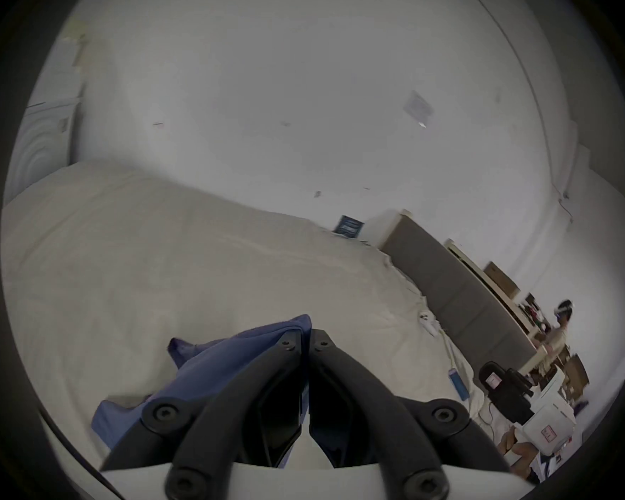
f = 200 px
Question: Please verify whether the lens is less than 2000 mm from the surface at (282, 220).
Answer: Yes.

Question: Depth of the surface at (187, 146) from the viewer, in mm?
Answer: 795 mm.

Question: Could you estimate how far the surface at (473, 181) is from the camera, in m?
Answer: 1.333 m.

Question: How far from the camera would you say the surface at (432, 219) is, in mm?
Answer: 1458 mm.

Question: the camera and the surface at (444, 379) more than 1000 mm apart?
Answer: No.

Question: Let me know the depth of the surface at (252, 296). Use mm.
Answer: 522 mm.

